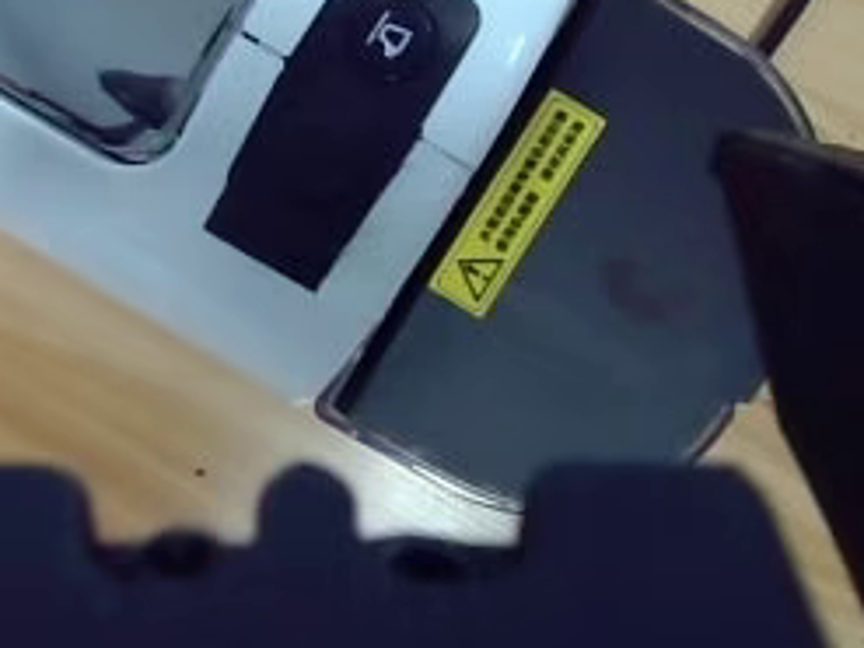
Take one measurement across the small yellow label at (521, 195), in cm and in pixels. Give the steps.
Real span ≈ 4.5 cm
Edge pixels: (453, 303), (579, 105)
Apparent span = √((579 - 453)² + (303 - 105)²) = 235 px
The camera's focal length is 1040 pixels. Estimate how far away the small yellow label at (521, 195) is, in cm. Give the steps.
Depth = focal length · real span / apparent span = 1040 · 4.5 / 235 = 19.9 cm
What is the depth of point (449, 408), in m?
0.202
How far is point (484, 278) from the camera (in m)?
0.200
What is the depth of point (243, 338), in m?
0.163
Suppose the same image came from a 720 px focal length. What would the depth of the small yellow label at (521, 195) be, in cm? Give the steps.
Depth = focal length · real span / apparent span = 720 · 4.5 / 235 = 13.8 cm
